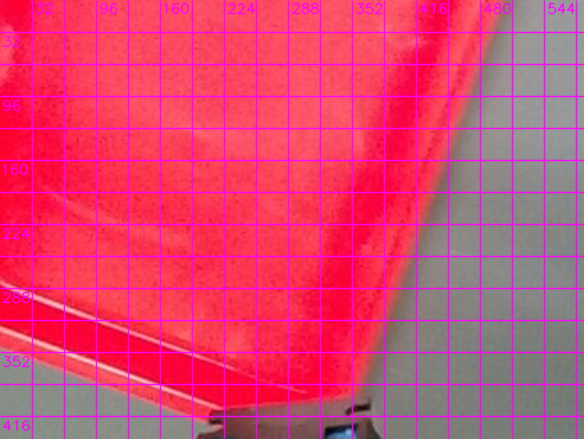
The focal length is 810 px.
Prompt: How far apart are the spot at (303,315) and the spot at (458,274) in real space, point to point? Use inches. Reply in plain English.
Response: The segment joining the spot at (303,315) and the spot at (458,274) has a length of 3.8 in.

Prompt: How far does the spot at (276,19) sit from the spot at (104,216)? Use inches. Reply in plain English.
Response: The segment joining the spot at (104,216) and the spot at (276,19) has a length of 6.2 in.

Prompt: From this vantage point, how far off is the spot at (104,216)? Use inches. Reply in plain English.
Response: The spot at (104,216) lies at roughly 19.2 in from the camera.

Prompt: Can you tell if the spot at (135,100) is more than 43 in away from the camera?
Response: Nope.

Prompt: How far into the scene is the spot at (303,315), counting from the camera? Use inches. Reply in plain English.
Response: In camera coordinates, the spot at (303,315) has a depth of 18.9 in.

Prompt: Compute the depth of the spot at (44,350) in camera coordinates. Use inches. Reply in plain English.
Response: From where the picture was taken, the spot at (44,350) is about 19.8 in away.

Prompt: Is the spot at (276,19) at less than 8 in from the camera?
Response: Nope.

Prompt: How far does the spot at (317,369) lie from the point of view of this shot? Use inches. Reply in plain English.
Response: The range from the camera to the spot at (317,369) is 19.3 in.

